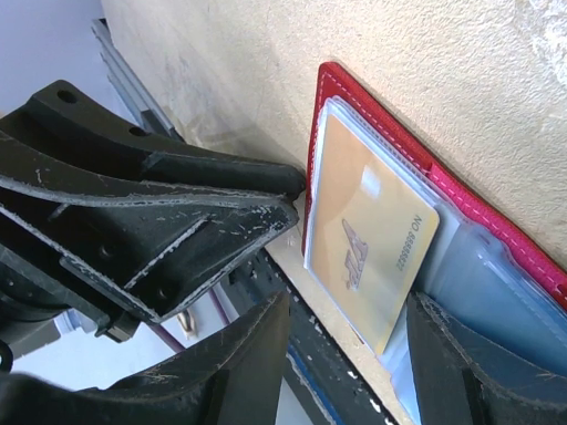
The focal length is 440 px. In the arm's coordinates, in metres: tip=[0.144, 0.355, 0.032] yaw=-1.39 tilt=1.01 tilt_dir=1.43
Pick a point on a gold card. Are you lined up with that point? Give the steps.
Gold card: pixel (371, 228)
Going straight down, the gripper lands at: (378, 287)
Offset right in the image ≈ -0.004 m
Offset up in the image ≈ 0.023 m
Image right, in the arm's axes = (cos(yaw), sin(yaw)) = (cos(-1.39), sin(-1.39)) = (0.180, -0.984)
Image up, in the arm's axes = (-sin(yaw), cos(yaw)) = (0.984, 0.180)
Move = offset right · image right + offset up · image up = -0.004 · (0.180, -0.984) + 0.023 · (0.984, 0.180) = (0.022, 0.008) m
New position = tip + move = (0.144, 0.355) + (0.022, 0.008) = (0.166, 0.363) m
Length of the move = √(0.022² + 0.008²) = 0.023 m
Lined up (within 0.02 m)? 0.023 ≥ 0.02, so no
